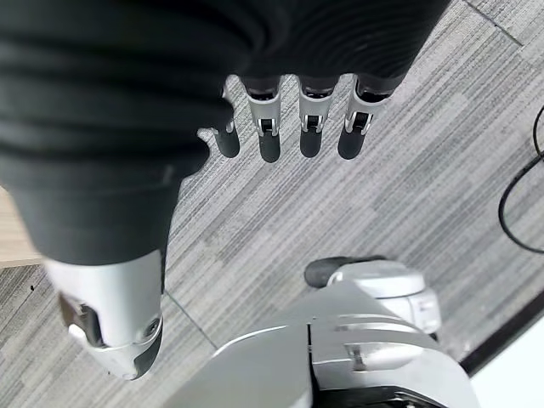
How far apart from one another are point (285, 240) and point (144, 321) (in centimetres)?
54.2

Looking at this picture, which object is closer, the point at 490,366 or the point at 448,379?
the point at 448,379

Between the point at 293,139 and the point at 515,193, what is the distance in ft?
1.500

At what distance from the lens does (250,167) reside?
63.5 centimetres

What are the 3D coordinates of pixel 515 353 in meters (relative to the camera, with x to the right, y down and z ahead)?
(0.496, 0.263, 0.515)

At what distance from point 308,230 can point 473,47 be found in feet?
1.648

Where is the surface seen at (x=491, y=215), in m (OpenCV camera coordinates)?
(0.467, -0.003, 0.541)

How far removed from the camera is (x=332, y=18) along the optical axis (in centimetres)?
6.2

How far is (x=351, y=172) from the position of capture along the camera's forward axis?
0.589 m

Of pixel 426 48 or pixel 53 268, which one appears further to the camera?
pixel 426 48

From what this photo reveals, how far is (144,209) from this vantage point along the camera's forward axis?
0.060m

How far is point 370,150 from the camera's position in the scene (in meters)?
0.582

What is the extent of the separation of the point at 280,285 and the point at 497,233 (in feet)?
1.483

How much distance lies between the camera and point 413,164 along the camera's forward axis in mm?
565

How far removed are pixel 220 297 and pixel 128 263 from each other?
610mm

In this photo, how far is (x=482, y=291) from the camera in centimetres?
54.8

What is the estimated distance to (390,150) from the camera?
57.4 cm

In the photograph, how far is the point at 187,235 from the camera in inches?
26.17

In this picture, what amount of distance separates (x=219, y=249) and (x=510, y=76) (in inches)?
27.80

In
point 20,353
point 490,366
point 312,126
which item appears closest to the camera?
point 312,126

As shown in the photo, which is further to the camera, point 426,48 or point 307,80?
point 426,48

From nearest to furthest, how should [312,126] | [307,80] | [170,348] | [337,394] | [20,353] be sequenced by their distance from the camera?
[337,394], [307,80], [312,126], [170,348], [20,353]

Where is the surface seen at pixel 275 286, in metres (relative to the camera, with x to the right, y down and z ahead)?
(0.039, 0.161, 0.619)
